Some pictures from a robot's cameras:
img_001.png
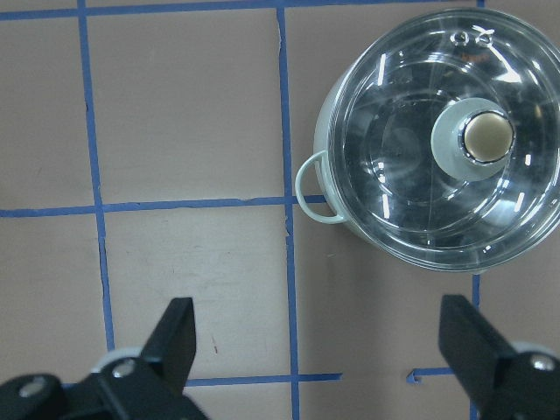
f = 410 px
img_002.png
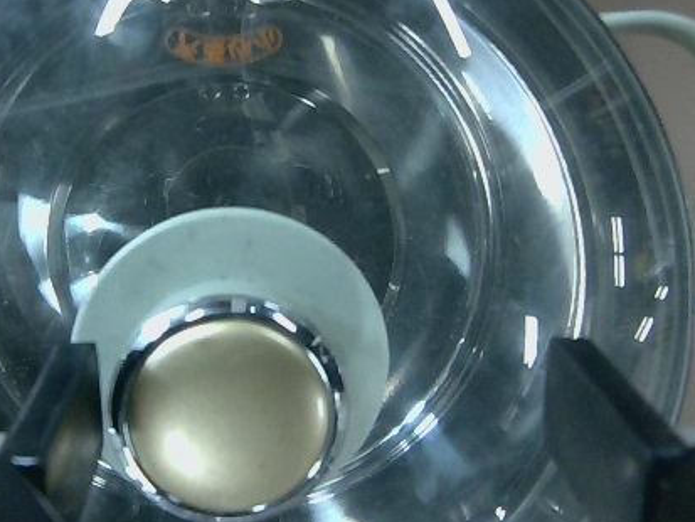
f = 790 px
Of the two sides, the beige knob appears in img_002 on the left.
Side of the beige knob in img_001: right.
